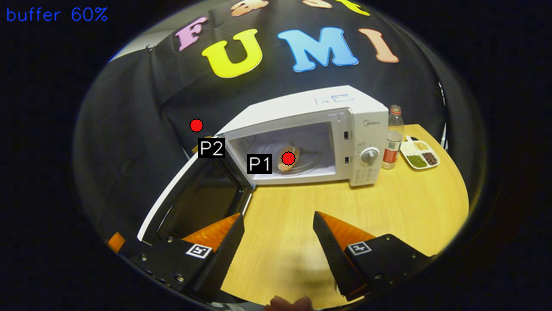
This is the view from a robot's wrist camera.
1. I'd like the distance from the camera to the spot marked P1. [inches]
The camera is 17.3 inches from the spot marked P1.
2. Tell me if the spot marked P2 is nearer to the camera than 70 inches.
Yep
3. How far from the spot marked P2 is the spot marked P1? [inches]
My estimate is 26.8 inches.
